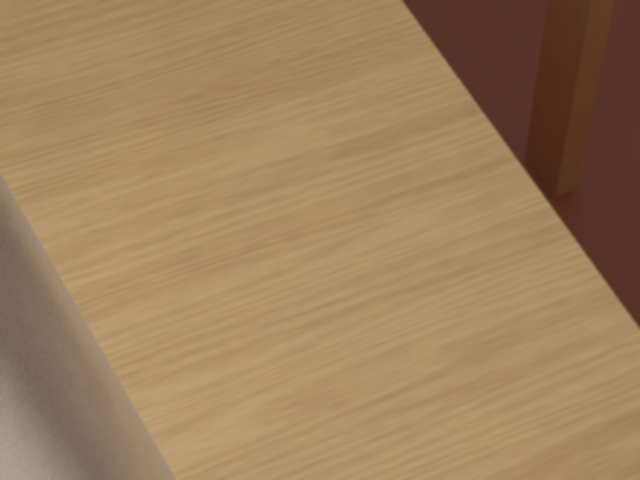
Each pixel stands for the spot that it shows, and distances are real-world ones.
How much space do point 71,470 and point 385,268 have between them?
48.7 cm

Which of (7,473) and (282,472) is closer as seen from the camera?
(7,473)

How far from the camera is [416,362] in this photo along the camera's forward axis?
31.21 inches

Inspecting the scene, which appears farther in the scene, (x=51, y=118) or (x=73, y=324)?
(x=51, y=118)

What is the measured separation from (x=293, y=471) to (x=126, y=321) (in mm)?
148

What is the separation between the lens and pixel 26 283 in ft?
1.06

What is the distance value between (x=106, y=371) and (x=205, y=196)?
19.55 inches

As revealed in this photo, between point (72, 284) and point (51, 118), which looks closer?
point (72, 284)

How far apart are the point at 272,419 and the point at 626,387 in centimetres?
20.8

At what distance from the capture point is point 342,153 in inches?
35.49

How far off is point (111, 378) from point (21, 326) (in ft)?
0.24

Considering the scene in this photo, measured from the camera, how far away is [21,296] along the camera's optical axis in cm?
32.1

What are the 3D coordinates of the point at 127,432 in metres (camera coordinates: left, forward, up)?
(0.057, 0.395, -0.057)

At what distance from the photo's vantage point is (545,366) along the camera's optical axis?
2.589 ft

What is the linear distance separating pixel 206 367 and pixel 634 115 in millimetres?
1281

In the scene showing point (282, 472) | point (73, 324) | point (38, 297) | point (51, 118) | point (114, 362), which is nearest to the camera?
point (38, 297)

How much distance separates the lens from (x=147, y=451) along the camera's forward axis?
16.55 inches

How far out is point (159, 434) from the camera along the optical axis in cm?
76.4

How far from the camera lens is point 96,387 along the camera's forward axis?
0.37 metres

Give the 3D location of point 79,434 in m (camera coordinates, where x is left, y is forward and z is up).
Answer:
(0.066, 0.362, -0.053)

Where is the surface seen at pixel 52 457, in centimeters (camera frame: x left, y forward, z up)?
(7.2, 35.5, -5.8)

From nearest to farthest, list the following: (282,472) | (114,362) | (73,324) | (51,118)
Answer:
(73,324)
(282,472)
(114,362)
(51,118)

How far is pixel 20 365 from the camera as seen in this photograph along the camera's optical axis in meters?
0.33
